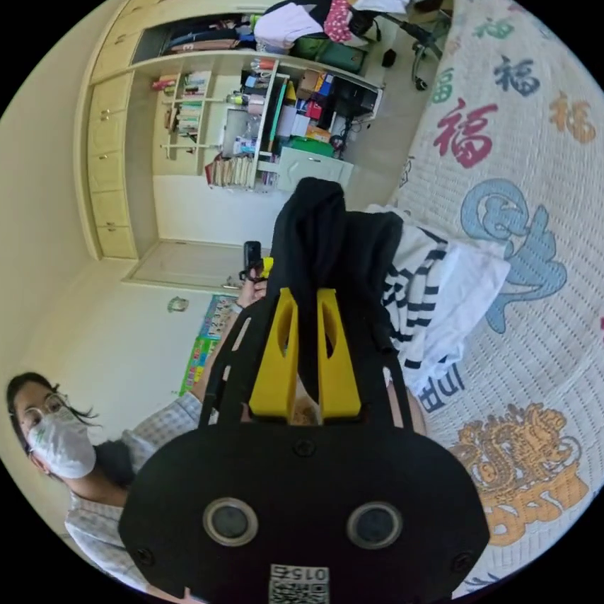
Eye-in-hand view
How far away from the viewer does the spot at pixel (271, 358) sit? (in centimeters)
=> It's about 7.6 centimeters away.
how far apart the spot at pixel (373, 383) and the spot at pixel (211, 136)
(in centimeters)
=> 253.9 centimeters or so.
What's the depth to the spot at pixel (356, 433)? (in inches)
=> About 1.9 inches from the camera.
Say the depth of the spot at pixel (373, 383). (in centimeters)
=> About 6.7 centimeters.
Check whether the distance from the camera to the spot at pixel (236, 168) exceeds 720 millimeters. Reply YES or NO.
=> YES
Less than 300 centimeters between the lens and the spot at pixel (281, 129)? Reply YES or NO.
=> YES
